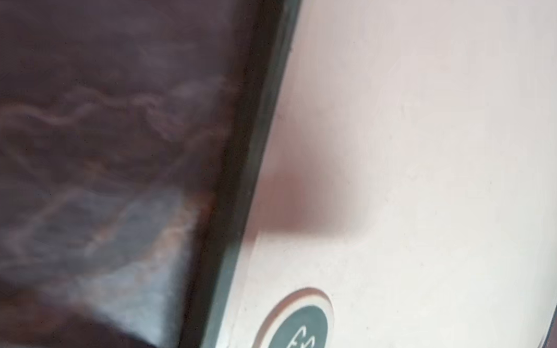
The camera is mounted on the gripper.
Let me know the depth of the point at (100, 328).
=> 8.7 cm
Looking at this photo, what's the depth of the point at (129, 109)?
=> 8.0 cm
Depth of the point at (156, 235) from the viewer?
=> 9.0 cm
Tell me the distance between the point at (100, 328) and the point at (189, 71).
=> 6.2 cm
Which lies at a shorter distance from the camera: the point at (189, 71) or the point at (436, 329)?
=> the point at (189, 71)
